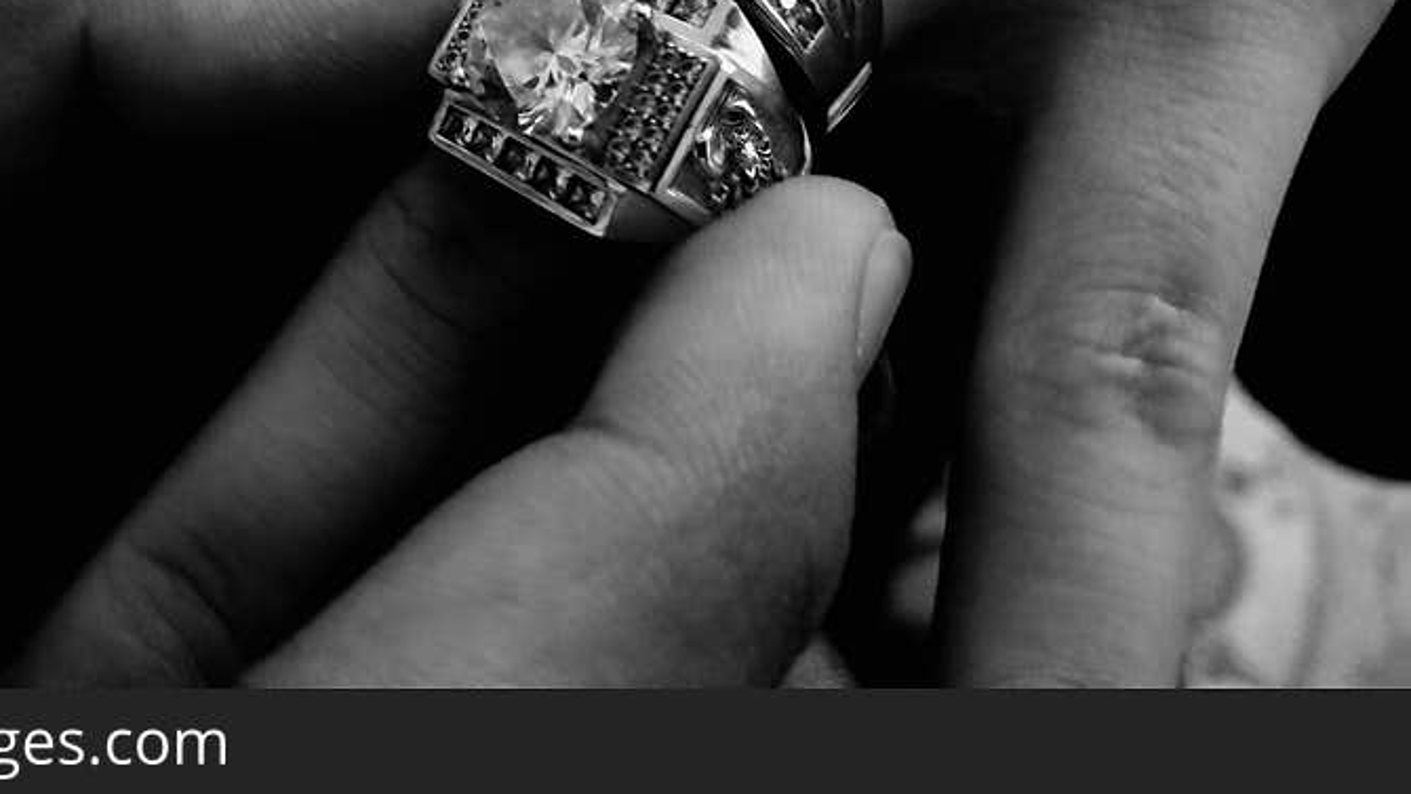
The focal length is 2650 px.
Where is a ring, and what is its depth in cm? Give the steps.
Pixel: (611, 87)
Edges: (455, 20), (805, 171)
Apparent size = √((805 - 455)² + (171 - 20)²) = 381 px
Actual size ≈ 2.4 cm
Depth = focal length × actual size / apparent size = 2650 × 2.4 / 381 = 16.7 cm
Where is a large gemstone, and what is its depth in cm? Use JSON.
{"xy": [554, 47], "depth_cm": 16.7}
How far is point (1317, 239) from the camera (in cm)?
24.3
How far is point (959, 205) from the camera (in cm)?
20.5
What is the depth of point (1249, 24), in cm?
18.2
